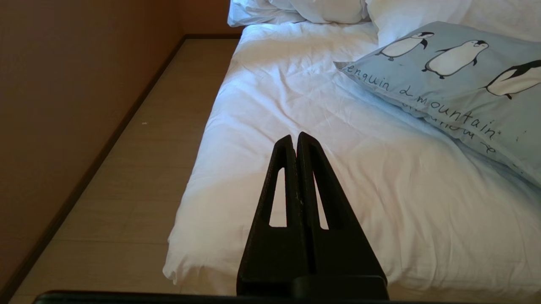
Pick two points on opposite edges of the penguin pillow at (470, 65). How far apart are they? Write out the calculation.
Actual size ~ 23.2 cm
Edge pixels: (436, 127), (489, 32)
Size in pixels = sqrt((489 - 436)**2 + (127 - 32)**2) = 109 px
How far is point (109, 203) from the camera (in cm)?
120.4
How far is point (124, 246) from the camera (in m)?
1.064
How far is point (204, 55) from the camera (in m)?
2.231
